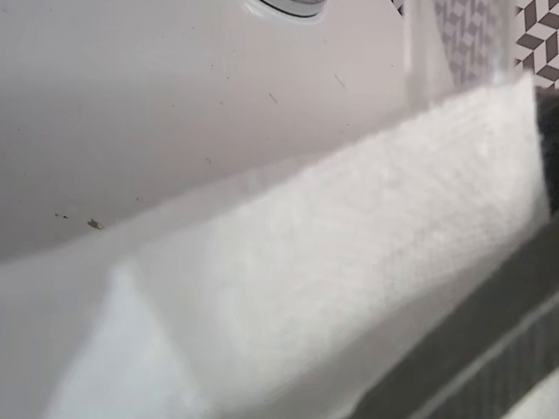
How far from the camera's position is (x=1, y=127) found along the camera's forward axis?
28.8 cm

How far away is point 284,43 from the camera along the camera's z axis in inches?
18.37

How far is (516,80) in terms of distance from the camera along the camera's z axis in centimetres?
6.7

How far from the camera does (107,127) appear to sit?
320mm

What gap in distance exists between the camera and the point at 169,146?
0.337m

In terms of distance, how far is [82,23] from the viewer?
0.348 metres

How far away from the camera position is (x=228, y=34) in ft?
1.393

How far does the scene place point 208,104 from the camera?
0.373 meters

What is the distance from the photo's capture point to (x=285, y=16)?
48.8 centimetres
